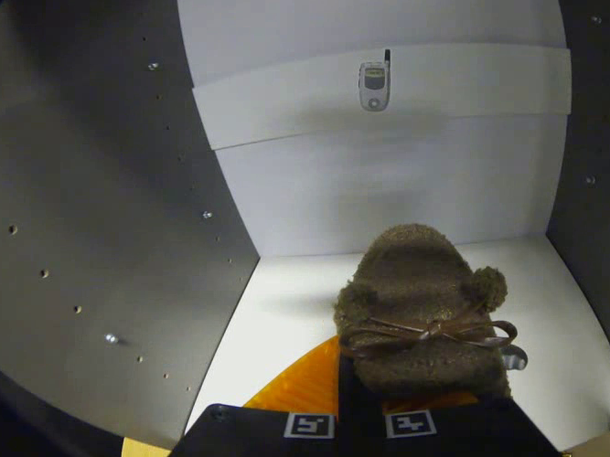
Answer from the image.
Prompt: Distance from the spot at pixel (203, 389) to the spot at pixel (266, 337) (inches)? Leave out the unit.
Response: 3.3

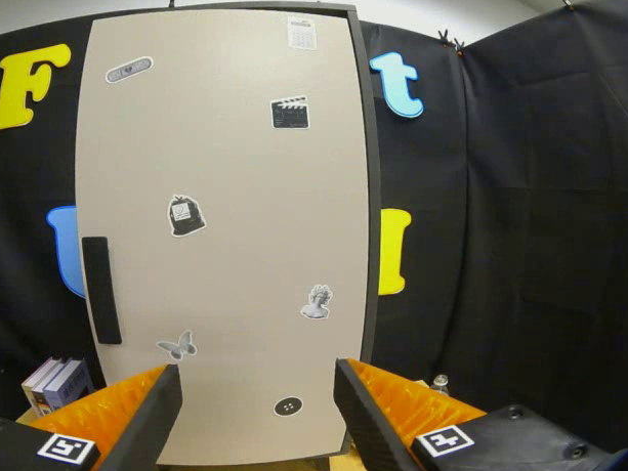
Prompt: Distance from the spot at pixel (181, 55) to the spot at pixel (305, 67) (inches)? Leave out the unit.
Response: 6.1

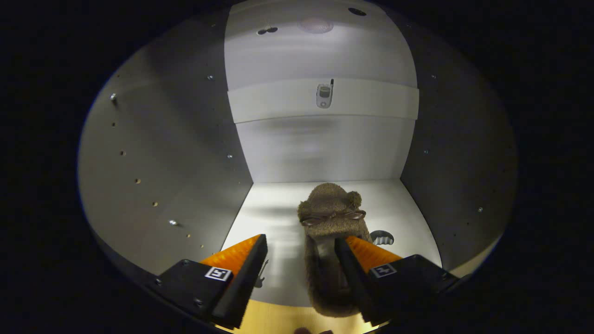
Prompt: Distance from the spot at pixel (275, 225) to the spot at pixel (198, 103) (inches)? Leave out the unit.
Response: 9.3

